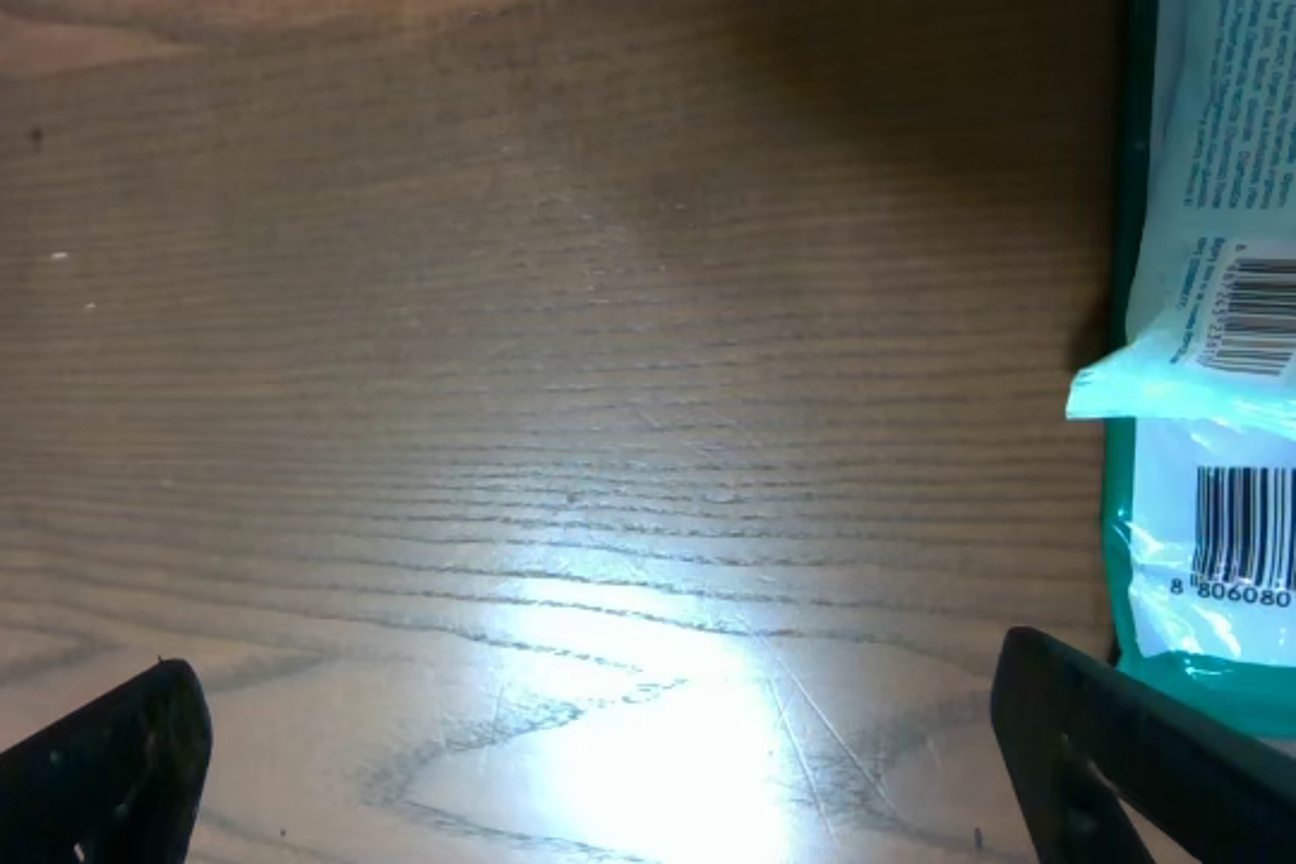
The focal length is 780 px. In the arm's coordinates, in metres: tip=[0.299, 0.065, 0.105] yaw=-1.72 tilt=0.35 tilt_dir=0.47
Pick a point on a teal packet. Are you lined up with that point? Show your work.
Teal packet: pixel (1230, 500)
Spot straight below the gripper: (675, 497)
Offset right in the picture: about 0.123 m
Offset up in the picture: about 0.008 m
Picture right, in the arm's axes = (cos(yaw), sin(yaw)) = (cos(-1.72), sin(-1.72)) = (-0.149, -0.989)
Picture up, in the arm's axes = (-sin(yaw), cos(yaw)) = (0.989, -0.149)
Move = offset right * picture right + offset up * picture up = 0.123 * (-0.149, -0.989) + 0.008 * (0.989, -0.149) = (-0.010, -0.123) m
Target = tip + move = (0.299, 0.065) + (-0.010, -0.123) = (0.289, -0.058) m
Length of the move = sqrt((-0.010)^2 + (-0.123)^2) = 0.123 m
Lined up (within 0.02 m)? 0.123 >= 0.02, so no
